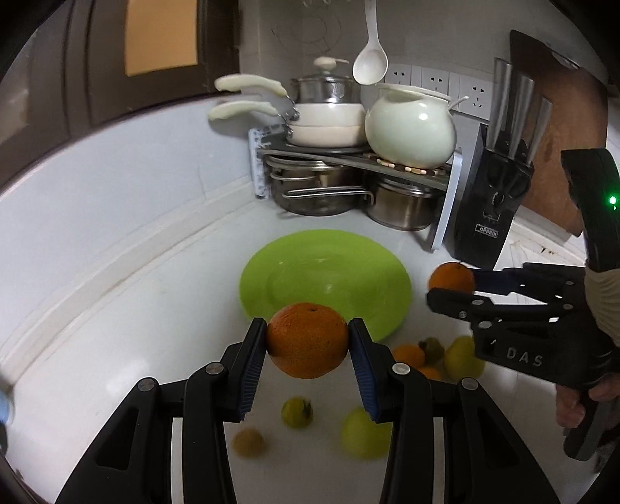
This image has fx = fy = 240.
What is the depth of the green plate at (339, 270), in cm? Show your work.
Real size ≈ 22.1 cm
Opposite edges: (246, 265), (411, 296)
Size in the image = √((411 - 246)² + (296 - 265)²) = 168 px
Distance from the camera = focal length · real size / size in the image = 240 · 22.1 / 168 = 31.6 cm
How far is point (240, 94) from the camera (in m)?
0.418
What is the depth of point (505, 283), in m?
0.137
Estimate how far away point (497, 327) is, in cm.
8.6
